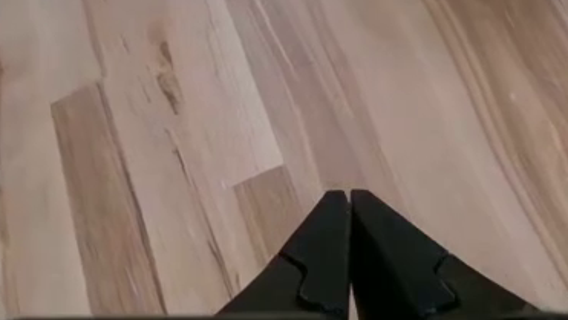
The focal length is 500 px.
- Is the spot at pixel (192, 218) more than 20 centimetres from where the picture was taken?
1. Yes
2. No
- 1.
